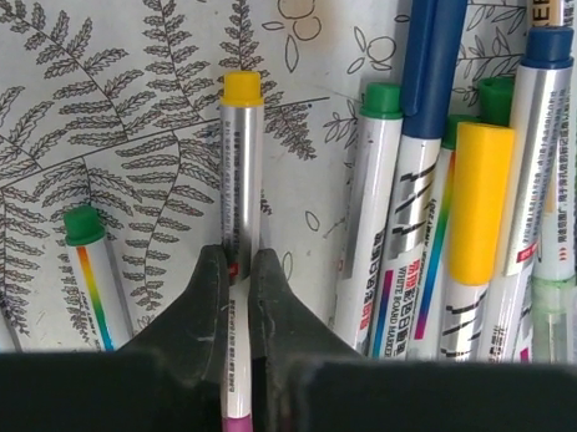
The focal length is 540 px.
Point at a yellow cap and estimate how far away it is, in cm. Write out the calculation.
Position in the image: (484, 140)
Opposite edges: (452, 201), (503, 207)
Apparent size = √((503 − 452)² + (207 − 201)²) = 51 px
Real size ≈ 1.2 cm
Depth = focal length × real size ÷ apparent size = 540 × 1.2 ÷ 51 = 12.7 cm
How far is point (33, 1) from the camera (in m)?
0.128
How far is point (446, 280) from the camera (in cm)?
14.3
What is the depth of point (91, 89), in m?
0.136
